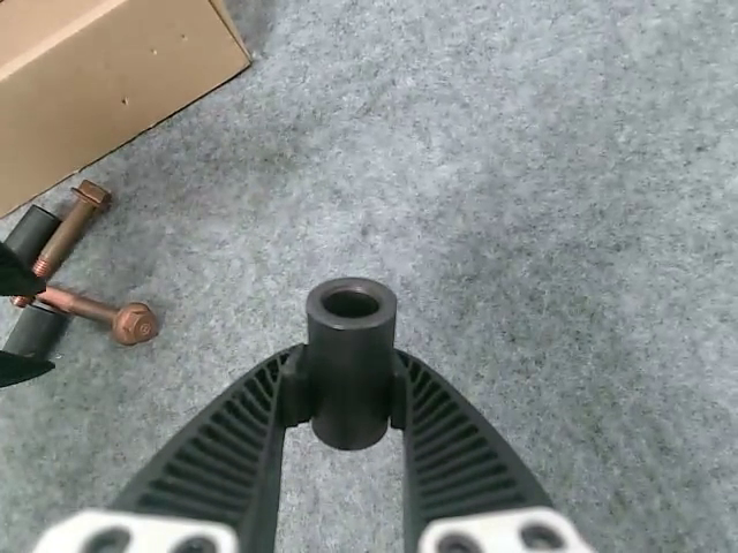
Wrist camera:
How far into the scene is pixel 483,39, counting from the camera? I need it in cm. It's 26.3 cm away.
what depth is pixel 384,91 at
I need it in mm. It's 267 mm away.
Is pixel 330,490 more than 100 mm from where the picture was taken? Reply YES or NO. YES
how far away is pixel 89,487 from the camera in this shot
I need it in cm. Depth: 23.4 cm.
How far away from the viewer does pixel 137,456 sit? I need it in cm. Around 23.4 cm.
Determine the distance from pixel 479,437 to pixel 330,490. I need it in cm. Somewhere around 13.3 cm.
